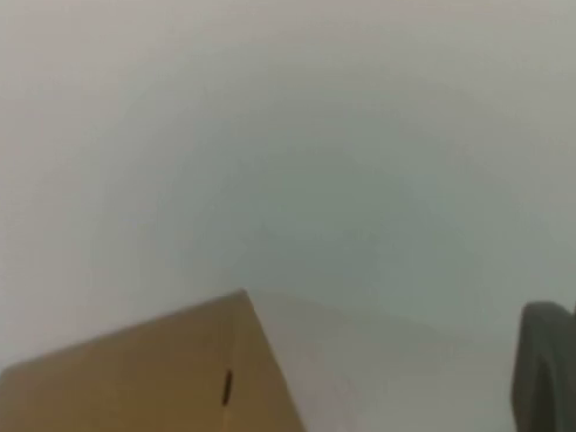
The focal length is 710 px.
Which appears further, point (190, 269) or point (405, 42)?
point (190, 269)

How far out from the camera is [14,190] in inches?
22.91

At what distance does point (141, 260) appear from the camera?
622mm

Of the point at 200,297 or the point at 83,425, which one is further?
the point at 200,297

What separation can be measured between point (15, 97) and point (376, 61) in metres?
0.276

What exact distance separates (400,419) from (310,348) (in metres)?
0.139

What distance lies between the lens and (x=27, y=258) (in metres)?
0.614

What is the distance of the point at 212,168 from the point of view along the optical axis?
58.4 centimetres

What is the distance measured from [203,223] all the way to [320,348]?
0.175 metres

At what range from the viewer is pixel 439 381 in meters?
0.708

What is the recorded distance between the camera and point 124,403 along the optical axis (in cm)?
56.4

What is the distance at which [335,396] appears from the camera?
712 millimetres

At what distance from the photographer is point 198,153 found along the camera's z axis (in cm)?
57.8

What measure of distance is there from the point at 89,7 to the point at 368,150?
23.9 cm

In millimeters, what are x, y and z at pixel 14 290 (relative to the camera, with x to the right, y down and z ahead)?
(-240, 66, 629)

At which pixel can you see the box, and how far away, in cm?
(131, 424), 53.5 cm

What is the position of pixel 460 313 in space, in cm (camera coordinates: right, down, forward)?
(16.2, 9.2, 66.5)
